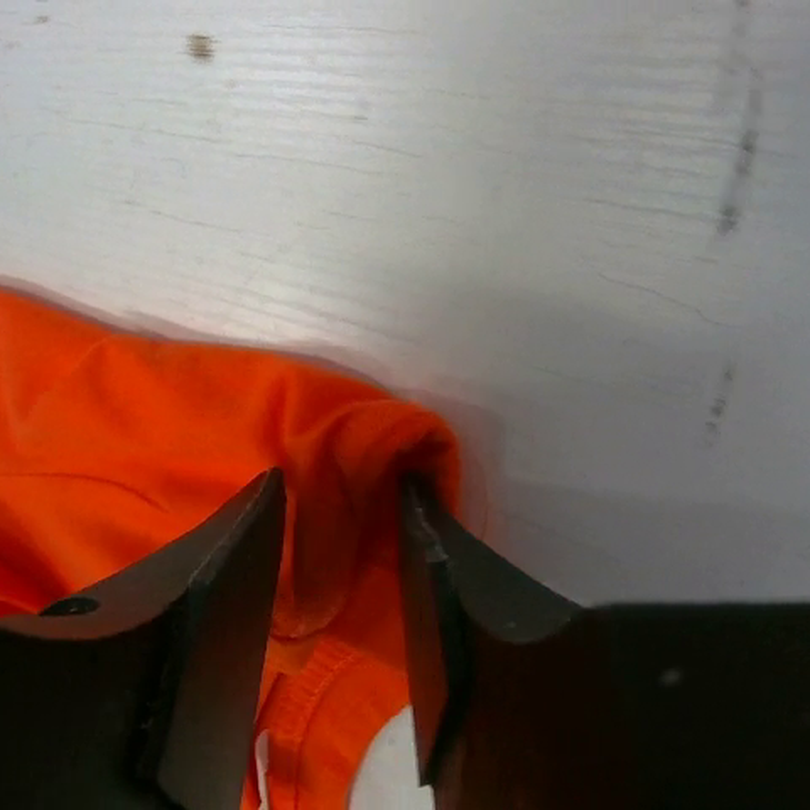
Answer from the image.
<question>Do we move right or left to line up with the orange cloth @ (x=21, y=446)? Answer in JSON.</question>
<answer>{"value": "left"}</answer>
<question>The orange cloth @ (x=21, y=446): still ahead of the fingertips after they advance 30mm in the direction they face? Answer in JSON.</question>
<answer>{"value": true}</answer>
